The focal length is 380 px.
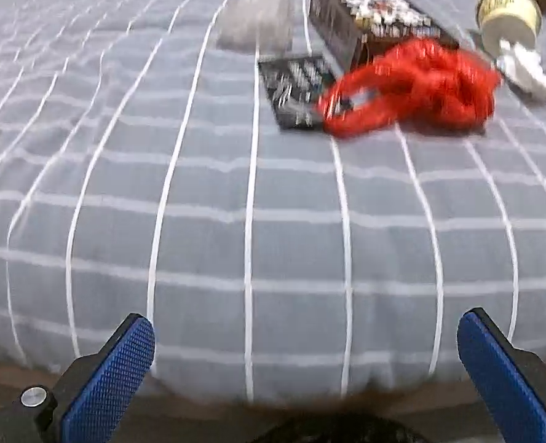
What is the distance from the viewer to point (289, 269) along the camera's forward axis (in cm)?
18.3

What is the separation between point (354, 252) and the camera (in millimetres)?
185

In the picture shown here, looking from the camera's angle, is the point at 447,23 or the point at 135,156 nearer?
the point at 135,156

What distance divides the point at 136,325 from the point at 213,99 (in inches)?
7.87

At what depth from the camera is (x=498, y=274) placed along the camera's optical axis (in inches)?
7.01

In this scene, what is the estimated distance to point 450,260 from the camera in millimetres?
182

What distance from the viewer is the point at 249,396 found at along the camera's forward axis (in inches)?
7.21

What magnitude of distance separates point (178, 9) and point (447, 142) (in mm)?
347

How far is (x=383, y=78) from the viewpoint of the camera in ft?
0.741

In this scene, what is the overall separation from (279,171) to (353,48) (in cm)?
13.6

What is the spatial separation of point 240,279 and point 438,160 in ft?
0.472

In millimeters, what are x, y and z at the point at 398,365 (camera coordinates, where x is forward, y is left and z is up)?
(178, -64, -75)

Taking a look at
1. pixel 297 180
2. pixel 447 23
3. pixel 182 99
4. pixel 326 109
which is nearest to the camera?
pixel 297 180

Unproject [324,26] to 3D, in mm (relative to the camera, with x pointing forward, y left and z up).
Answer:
(328, -47, 189)

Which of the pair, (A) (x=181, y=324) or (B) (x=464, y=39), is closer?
(A) (x=181, y=324)

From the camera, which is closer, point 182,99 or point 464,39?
point 182,99

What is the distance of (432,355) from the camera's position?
177 mm

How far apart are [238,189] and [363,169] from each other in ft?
0.243

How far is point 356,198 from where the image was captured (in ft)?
0.661

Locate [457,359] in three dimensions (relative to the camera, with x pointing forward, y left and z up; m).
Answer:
(0.177, -0.098, -0.076)

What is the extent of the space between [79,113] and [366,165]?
0.213 metres

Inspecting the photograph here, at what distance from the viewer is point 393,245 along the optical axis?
186mm

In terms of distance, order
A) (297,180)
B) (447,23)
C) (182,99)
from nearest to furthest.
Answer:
(297,180)
(182,99)
(447,23)
